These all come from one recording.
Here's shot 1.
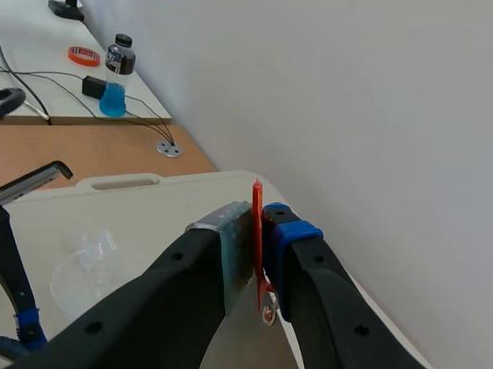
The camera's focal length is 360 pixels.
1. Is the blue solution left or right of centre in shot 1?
Left.
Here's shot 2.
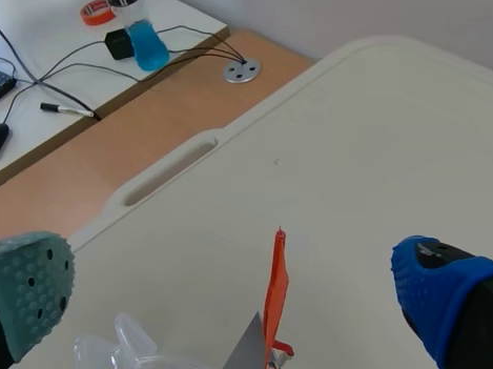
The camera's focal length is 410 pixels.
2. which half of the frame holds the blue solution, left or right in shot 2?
Left.
